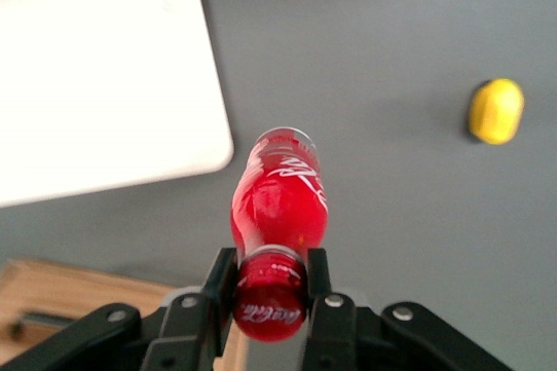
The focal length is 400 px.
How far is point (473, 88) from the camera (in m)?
0.504
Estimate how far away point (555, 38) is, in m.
0.490
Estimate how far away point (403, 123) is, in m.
0.514
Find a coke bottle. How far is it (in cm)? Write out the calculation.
Pixel: (279, 216)
Opposite edges: (232, 234), (323, 234)
Size in pixels = 323 − 232 = 91 px
True size ≈ 4.3 cm
Depth = focal length × true size / size in pixels = 400 × 4.3 / 91 = 18.9 cm
